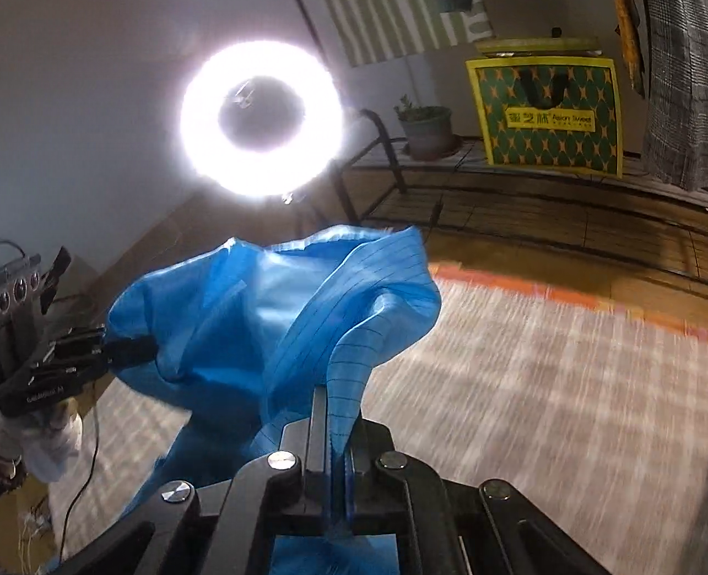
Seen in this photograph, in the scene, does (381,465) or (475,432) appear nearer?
(381,465)

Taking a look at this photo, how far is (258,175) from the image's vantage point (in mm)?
577

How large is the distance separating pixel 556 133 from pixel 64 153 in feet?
8.876

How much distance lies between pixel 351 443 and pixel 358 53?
3.303 feet

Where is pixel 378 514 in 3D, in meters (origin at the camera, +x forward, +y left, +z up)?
(0.061, -0.006, -0.048)

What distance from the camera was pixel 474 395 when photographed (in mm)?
225

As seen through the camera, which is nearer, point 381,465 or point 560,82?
point 381,465

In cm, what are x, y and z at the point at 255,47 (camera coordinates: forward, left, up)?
(44.3, 15.2, 40.0)

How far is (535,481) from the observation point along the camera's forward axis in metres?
0.164

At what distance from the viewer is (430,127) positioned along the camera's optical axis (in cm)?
87.5

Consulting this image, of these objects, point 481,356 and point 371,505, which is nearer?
point 371,505

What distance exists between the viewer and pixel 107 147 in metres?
1.826

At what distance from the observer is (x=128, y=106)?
6.008 ft

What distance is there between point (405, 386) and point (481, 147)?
2.666ft

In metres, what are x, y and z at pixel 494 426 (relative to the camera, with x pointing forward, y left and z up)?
(0.200, -0.095, -0.091)

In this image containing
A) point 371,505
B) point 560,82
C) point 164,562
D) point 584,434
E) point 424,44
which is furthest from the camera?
point 424,44

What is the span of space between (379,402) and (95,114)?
106.10 inches

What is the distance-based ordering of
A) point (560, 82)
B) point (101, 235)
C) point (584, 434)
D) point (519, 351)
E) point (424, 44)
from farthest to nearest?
1. point (101, 235)
2. point (424, 44)
3. point (560, 82)
4. point (519, 351)
5. point (584, 434)

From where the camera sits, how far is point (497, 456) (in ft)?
0.604

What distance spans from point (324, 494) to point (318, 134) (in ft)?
1.959

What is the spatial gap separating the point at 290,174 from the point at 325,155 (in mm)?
75

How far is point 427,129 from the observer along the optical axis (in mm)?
883

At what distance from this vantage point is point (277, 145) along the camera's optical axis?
1.831 feet
